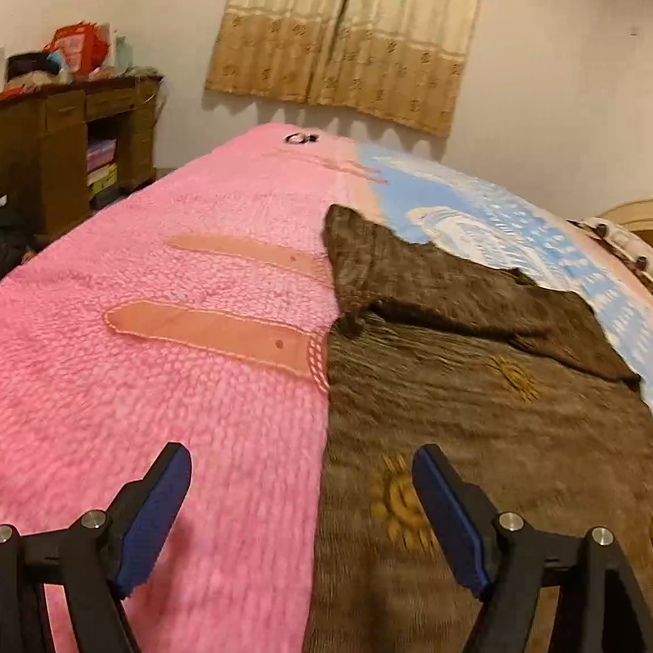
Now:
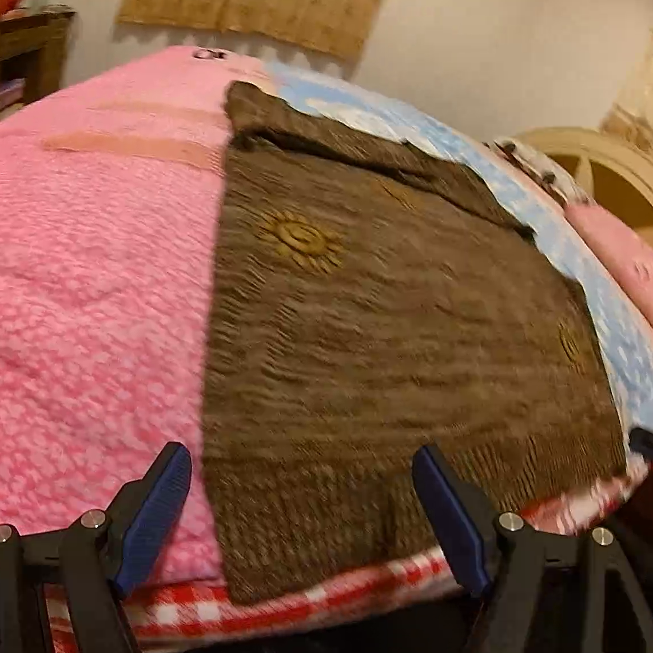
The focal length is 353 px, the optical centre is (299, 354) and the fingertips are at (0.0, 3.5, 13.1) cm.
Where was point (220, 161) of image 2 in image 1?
[322, 360]
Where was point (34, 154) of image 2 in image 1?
[95, 338]
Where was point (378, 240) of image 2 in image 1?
[494, 476]
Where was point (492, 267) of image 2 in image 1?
[600, 465]
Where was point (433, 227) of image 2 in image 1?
[549, 424]
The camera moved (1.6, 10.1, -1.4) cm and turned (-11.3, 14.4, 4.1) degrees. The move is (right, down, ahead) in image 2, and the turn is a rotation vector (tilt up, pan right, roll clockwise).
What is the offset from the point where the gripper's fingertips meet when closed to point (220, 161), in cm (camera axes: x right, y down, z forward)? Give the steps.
Same point in image 1: (322, 360)
Lens distortion: too large to triangulate
Depth ≈ 21.7 cm
Right of the camera ≈ -5.6 cm
Down from the camera ≈ -13.5 cm
Offset = (right, down, depth) − fingertips = (-5.6, -13.5, 21.7) − (0.0, 3.5, 13.1) = (-5.6, -17.0, 8.6) cm
Would closing now pinch that exact spot? no
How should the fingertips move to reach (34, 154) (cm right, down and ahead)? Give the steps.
Same point in image 1: (95, 338)
Lens distortion: too large to triangulate
Depth ≈ 15.9 cm
Right of the camera ≈ -18.2 cm
Down from the camera ≈ -13.6 cm
Offset = (right, down, depth) − fingertips = (-18.2, -13.6, 15.9) − (0.0, 3.5, 13.1) = (-18.2, -17.1, 2.8) cm
Would closing now pinch that exact spot? no
